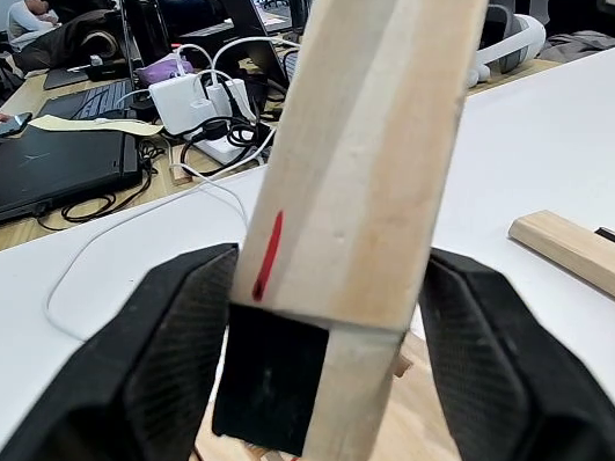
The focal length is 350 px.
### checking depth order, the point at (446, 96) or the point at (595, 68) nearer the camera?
It's the point at (446, 96).

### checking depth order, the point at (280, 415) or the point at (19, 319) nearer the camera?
It's the point at (280, 415).

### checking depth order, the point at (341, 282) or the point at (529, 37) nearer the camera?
It's the point at (341, 282).

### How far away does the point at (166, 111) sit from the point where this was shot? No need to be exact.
About 57 cm from the camera.

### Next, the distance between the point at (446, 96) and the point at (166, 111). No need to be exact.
That's roughly 57 cm.

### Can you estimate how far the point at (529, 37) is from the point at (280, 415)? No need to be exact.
roughly 74 cm

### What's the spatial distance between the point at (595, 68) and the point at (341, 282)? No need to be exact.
80 cm or so.

